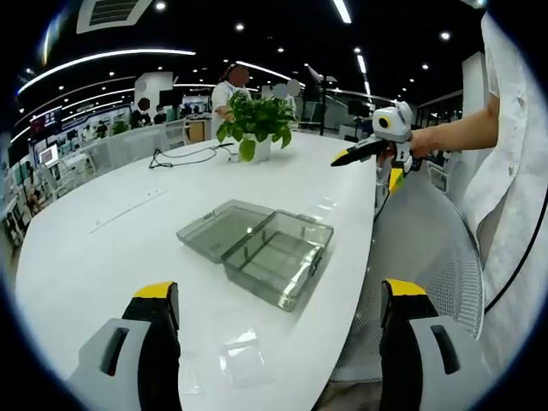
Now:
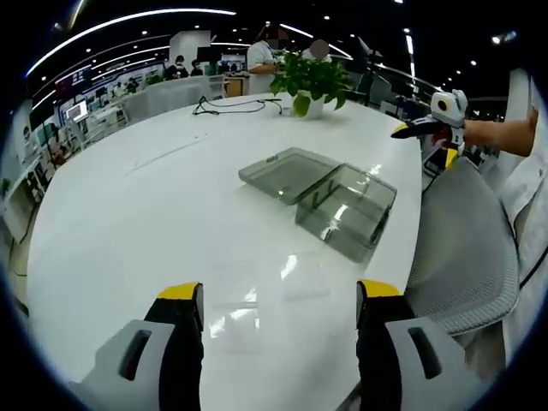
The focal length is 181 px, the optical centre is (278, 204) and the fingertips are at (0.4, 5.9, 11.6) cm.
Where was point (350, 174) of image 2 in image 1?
[285, 219]
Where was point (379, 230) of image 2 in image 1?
[311, 277]
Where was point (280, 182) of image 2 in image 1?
[211, 241]
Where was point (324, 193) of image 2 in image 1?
[256, 244]
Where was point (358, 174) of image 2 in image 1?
[292, 219]
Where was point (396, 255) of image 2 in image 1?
[337, 297]
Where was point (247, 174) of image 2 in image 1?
[184, 235]
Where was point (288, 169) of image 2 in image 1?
[226, 224]
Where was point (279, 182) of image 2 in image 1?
[210, 241]
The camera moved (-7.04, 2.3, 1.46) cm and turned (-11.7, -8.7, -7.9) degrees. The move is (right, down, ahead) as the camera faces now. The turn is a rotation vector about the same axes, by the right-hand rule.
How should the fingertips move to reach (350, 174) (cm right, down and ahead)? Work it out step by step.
Match in image 1: (285, 219)
Lens distortion: too large to triangulate
Depth ≈ 31.9 cm
Right of the camera ≈ 13.7 cm
Down from the camera ≈ -5.8 cm
Offset = (right, down, depth) - fingertips = (13.7, -5.8, 31.9) - (0.4, 5.9, 11.6) = (13.3, -11.7, 20.3) cm
Between the fingers? no
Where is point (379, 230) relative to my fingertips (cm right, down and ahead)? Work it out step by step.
Match in image 1: (311, 277)
Lens distortion: too large to triangulate
Depth ≈ 20.5 cm
Right of the camera ≈ 13.1 cm
Down from the camera ≈ 3.4 cm
Offset = (right, down, depth) - fingertips = (13.1, 3.4, 20.5) - (0.4, 5.9, 11.6) = (12.7, -2.5, 8.9) cm
Between the fingers? no
